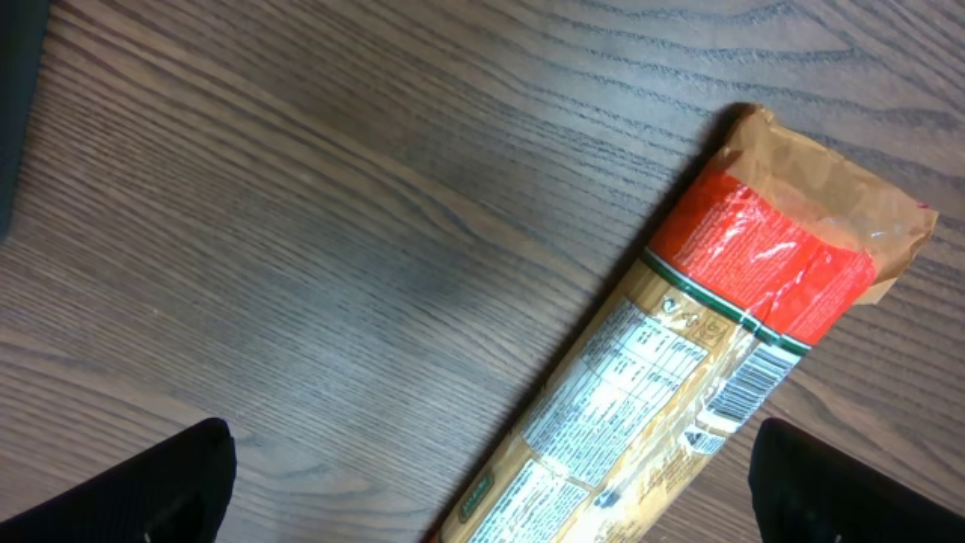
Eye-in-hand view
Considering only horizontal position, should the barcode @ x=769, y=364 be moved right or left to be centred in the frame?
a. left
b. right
a
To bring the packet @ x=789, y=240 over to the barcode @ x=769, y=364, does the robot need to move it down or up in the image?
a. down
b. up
a
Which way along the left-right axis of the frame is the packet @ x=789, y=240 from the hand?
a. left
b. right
b
